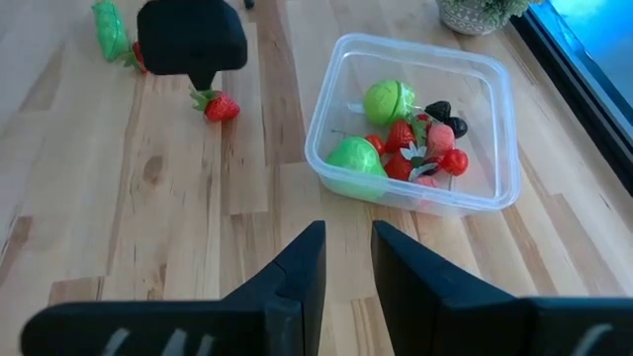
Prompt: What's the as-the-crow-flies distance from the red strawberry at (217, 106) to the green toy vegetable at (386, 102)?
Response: 17.1 centimeters

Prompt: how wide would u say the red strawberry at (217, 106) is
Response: 4.5 centimeters

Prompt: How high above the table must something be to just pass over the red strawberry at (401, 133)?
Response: 2.8 centimeters

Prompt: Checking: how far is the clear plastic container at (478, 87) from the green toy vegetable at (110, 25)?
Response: 44.0 centimeters

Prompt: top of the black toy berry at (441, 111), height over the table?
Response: 2.8 centimeters

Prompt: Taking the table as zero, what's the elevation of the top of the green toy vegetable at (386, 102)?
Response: 4.0 centimeters

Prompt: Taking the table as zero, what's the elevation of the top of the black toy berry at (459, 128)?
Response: 2.3 centimeters

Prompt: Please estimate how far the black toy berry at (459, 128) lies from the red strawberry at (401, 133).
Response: 6.7 centimeters

